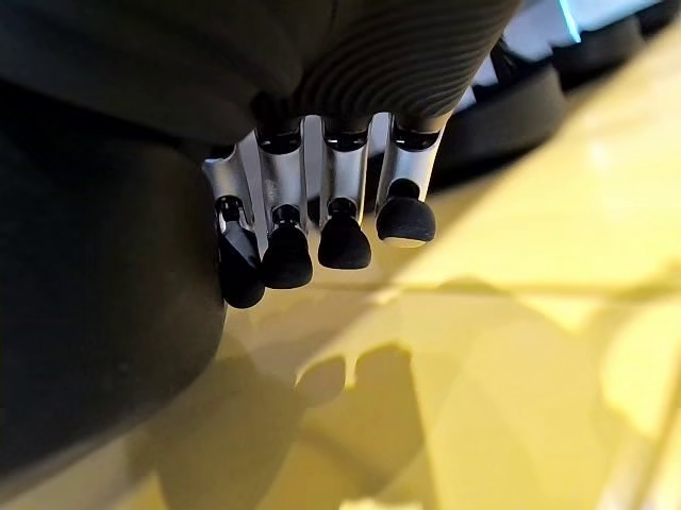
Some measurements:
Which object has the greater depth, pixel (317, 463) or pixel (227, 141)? pixel (317, 463)
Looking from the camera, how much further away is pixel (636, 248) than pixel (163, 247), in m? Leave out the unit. 0.092
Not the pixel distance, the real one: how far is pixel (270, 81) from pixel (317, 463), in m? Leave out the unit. 0.142
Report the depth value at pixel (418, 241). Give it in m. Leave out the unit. 0.118
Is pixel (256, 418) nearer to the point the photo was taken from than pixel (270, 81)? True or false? False.
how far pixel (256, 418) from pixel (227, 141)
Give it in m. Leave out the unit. 0.146
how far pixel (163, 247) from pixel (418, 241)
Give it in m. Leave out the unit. 0.085
